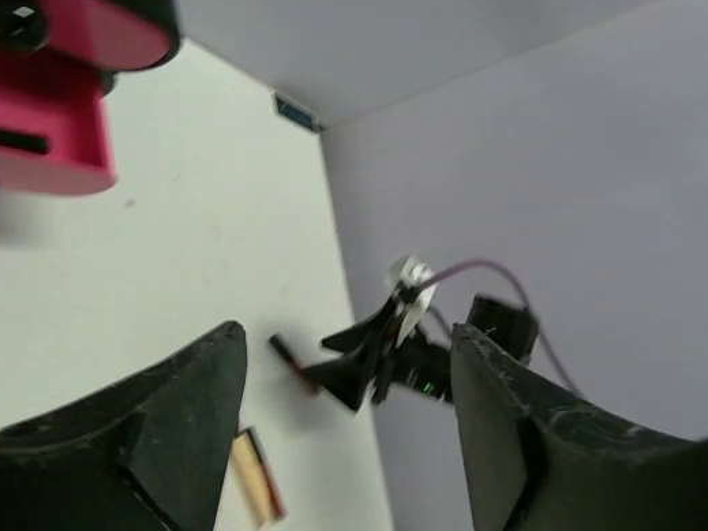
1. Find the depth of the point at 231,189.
around 626 mm
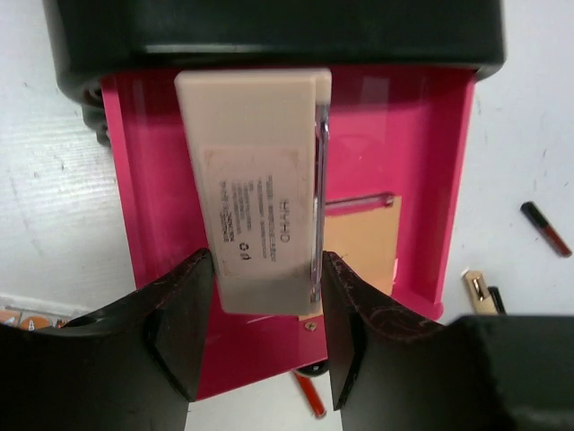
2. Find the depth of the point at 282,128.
around 112 mm
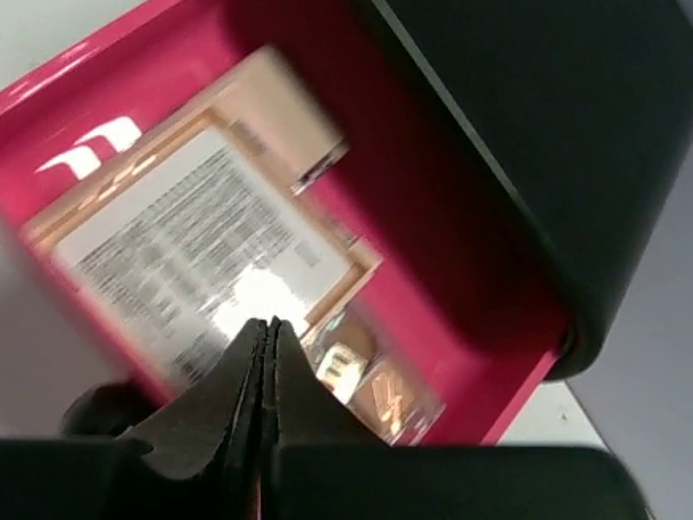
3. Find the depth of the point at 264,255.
around 174 mm
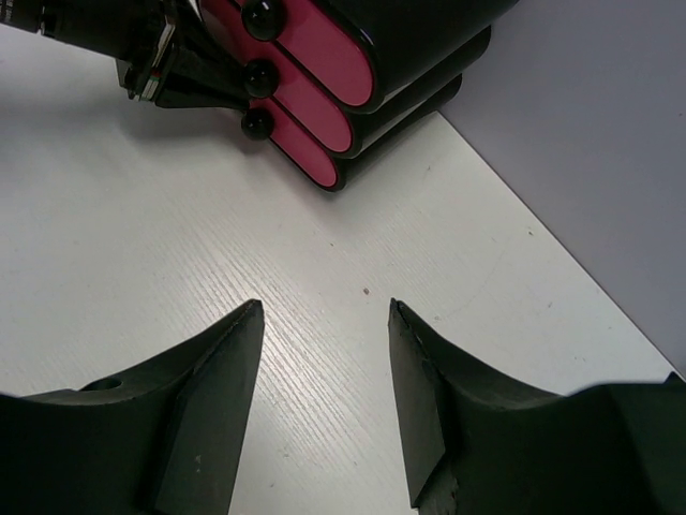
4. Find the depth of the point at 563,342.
around 425 mm
